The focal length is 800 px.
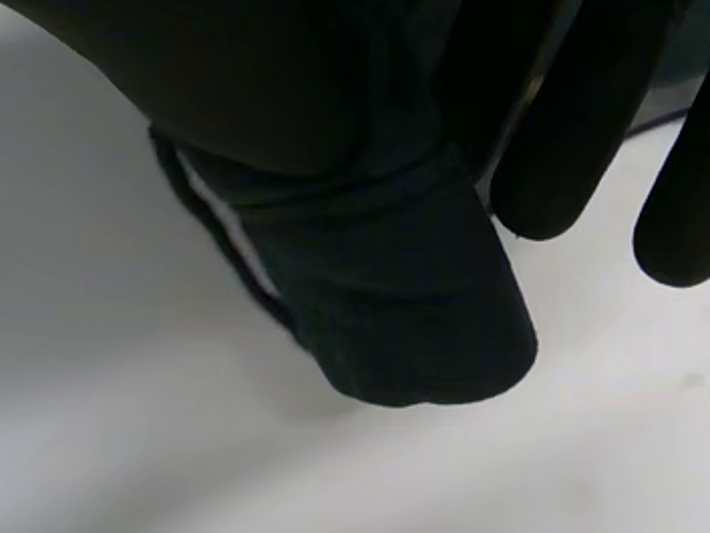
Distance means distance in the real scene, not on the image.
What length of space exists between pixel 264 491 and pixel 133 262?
0.062 meters

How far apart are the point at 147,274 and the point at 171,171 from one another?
0.080 feet

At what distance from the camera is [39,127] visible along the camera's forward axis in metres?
0.182

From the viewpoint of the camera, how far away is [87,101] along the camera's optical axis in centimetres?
18.6

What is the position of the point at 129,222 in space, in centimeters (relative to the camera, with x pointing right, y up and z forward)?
(-5.2, 1.0, 19.0)

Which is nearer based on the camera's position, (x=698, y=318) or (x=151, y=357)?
(x=151, y=357)

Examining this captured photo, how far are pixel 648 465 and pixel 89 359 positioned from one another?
16.3 cm

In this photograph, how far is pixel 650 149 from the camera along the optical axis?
250 mm

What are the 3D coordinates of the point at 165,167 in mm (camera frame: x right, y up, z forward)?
(-43, 23, 189)

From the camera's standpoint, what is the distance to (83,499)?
0.179 metres

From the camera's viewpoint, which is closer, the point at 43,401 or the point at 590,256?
the point at 43,401

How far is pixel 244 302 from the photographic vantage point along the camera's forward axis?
19.6 centimetres

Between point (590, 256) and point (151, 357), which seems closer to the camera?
point (151, 357)

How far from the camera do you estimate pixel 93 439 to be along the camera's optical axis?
180 millimetres

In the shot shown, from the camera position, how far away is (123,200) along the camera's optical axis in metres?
0.189

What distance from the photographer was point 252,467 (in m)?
0.193

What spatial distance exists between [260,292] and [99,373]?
41mm
